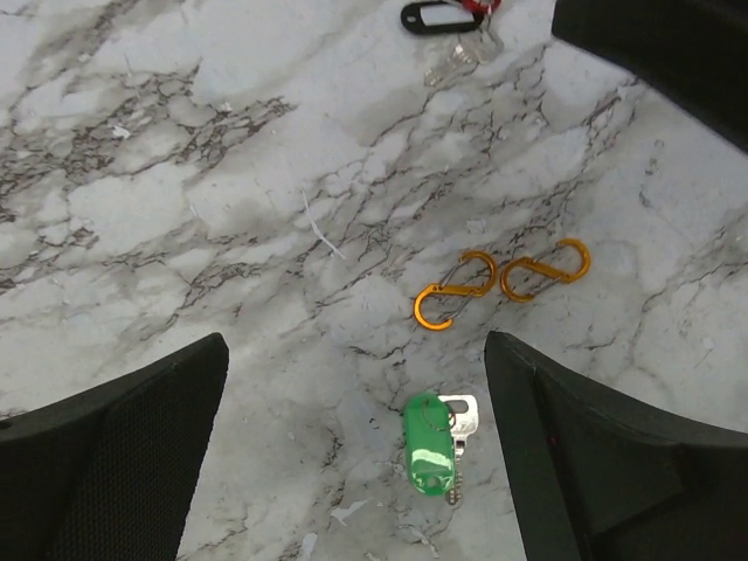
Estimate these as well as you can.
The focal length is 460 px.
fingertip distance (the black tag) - 8.1 inches.
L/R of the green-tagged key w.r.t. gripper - Right.
